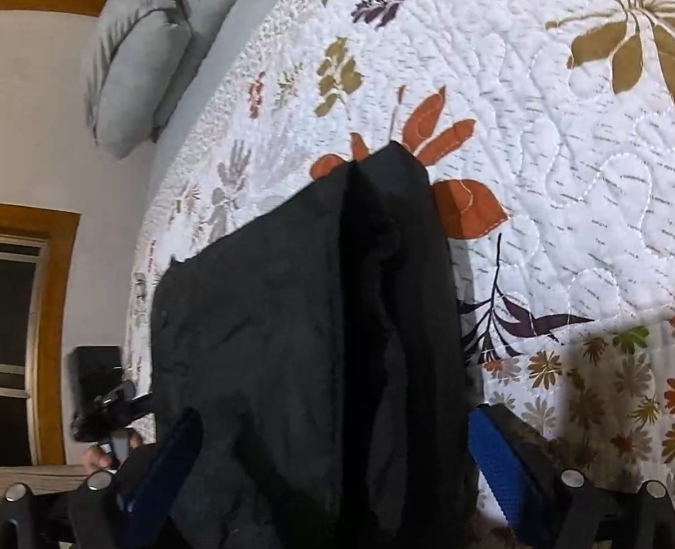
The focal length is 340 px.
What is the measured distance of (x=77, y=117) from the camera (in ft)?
4.95

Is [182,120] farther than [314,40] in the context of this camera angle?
Yes

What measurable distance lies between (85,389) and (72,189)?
173.8 cm

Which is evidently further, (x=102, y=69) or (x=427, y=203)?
(x=102, y=69)

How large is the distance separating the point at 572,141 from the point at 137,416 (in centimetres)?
49.9

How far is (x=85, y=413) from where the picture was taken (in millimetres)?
293

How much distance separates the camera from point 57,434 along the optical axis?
1045mm

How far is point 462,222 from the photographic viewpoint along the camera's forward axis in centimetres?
13.9

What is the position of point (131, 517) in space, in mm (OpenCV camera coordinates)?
(-48, 54, 52)

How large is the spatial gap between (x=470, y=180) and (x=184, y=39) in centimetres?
114.2

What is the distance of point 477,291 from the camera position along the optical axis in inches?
5.07

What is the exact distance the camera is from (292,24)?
38.0 centimetres

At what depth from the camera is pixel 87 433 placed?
30.1 centimetres

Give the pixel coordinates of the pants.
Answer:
(278,322)

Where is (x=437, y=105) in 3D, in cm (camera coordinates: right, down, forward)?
(5.2, -9.0, 15.9)

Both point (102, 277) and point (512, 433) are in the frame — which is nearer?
point (512, 433)

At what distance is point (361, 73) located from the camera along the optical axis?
0.713ft

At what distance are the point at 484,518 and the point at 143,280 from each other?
100.2cm
